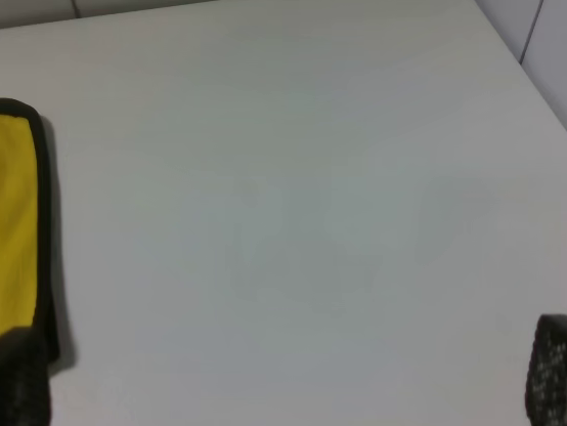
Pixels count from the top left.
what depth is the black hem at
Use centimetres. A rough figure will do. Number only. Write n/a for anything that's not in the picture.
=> 46
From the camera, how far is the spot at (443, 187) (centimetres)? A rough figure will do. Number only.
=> 49
